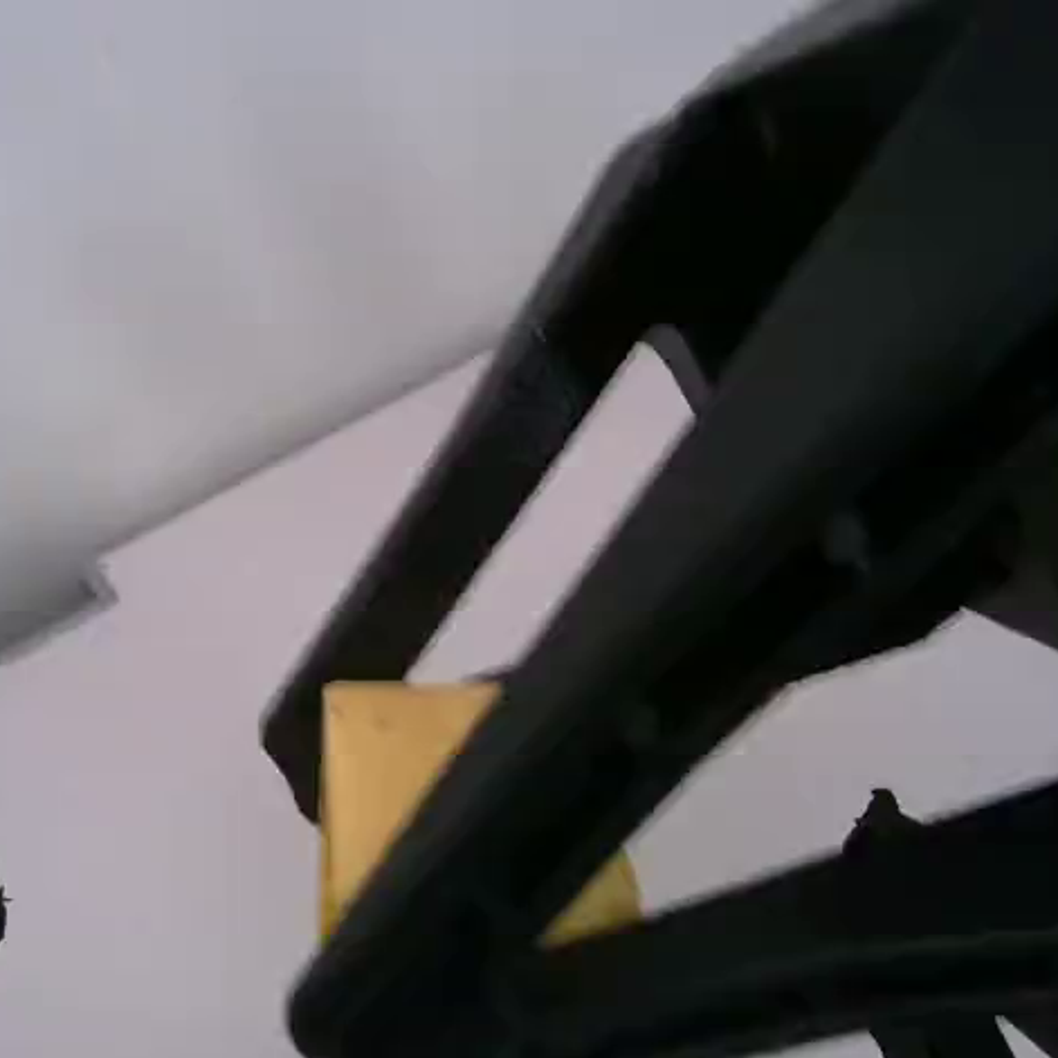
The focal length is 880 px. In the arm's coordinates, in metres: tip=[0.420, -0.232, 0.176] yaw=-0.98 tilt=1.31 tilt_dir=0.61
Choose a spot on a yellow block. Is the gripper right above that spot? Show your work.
Yellow block: at (376, 776)
Going straight down, the gripper lands at: (425, 865)
Error right in the picture ≈ -0.003 m
Error up in the picture ≈ -0.003 m
Picture right, in the arm's axes = (cos(yaw), sin(yaw)) = (cos(-0.98), sin(-0.98)) = (0.557, -0.830)
Picture up, in the arm's axes = (-sin(yaw), cos(yaw)) = (0.830, 0.557)
Move = error right × picture right + error up × picture up = -0.003 × (0.557, -0.830) + (-0.003) × (0.830, 0.557) = (-0.004, 0.001) m
New position = tip + move = (0.420, -0.232) + (-0.004, 0.001) = (0.416, -0.231) m
Distance to move = √((-0.004)² + 0.001²) = 0.004 m
Lined up (within 0.02 m)? 0.004 < 0.02, so yes
